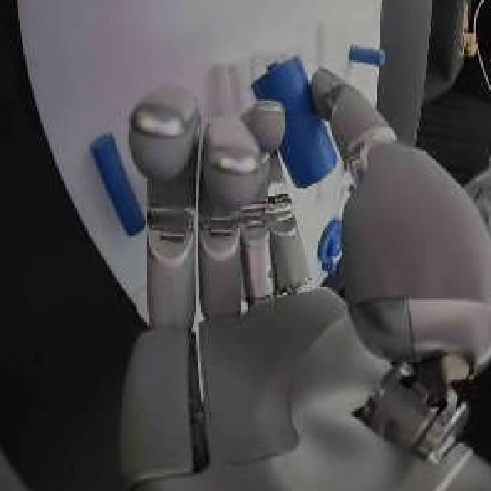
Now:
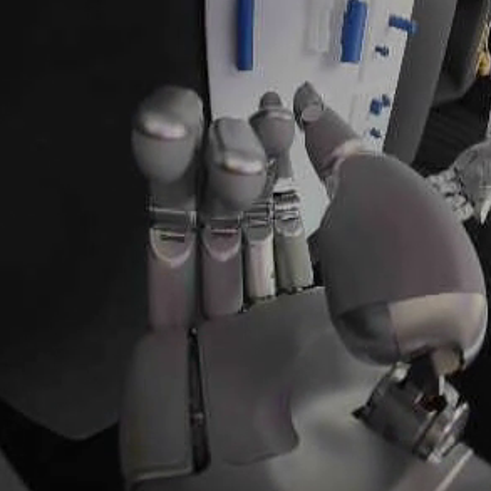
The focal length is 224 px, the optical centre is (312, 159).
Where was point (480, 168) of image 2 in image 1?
[487, 208]
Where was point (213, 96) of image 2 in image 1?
[119, 268]
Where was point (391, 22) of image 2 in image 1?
[355, 58]
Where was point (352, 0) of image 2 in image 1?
[283, 65]
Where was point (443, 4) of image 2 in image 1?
[419, 3]
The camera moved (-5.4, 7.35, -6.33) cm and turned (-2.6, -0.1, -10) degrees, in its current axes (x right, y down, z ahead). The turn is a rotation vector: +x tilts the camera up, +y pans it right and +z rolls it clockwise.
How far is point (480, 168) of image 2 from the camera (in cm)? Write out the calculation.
Match in image 1: (487, 208)
Lens distortion: too large to triangulate
Depth: about 32.2 cm
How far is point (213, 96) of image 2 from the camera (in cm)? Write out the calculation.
Match in image 1: (119, 268)
Lens distortion: too large to triangulate
Depth: about 17.7 cm
